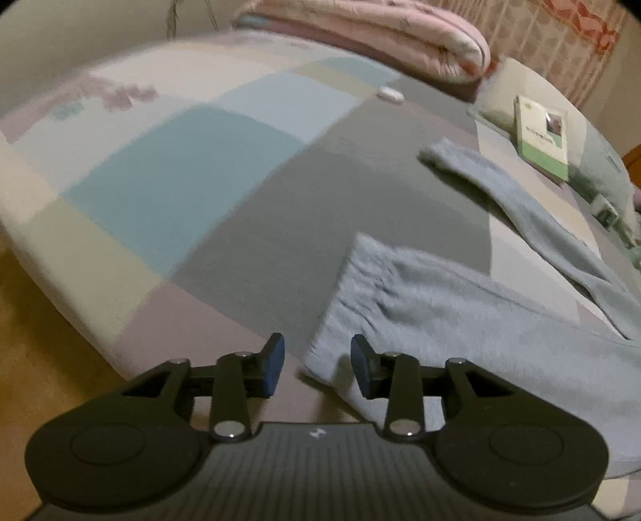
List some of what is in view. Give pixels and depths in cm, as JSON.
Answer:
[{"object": "green book", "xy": [545, 136], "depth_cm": 57.4}, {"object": "patchwork sheet", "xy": [180, 168], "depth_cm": 26.6}, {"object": "folded pink quilt", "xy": [381, 36], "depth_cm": 72.5}]

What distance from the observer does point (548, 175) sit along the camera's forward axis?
22.42 inches

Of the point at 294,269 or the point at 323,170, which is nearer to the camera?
the point at 294,269

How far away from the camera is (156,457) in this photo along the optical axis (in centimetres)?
4.5

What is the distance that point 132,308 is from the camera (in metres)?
0.17

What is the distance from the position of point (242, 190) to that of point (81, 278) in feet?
0.53

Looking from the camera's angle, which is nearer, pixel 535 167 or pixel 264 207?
pixel 264 207

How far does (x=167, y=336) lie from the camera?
17.0 centimetres

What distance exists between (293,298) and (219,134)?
234 mm

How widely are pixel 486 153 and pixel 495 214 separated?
24.2cm

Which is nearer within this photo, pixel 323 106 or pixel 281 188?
pixel 281 188

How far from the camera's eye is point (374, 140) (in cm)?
38.5

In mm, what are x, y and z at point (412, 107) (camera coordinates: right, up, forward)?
(199, 345, 542)

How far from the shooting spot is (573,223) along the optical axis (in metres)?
0.46

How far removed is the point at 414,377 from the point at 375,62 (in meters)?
0.99

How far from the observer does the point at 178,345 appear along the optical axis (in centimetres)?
16.9

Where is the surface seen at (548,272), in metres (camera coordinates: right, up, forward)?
(0.310, -0.002, 0.317)

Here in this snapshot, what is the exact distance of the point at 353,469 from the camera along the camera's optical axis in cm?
4.8
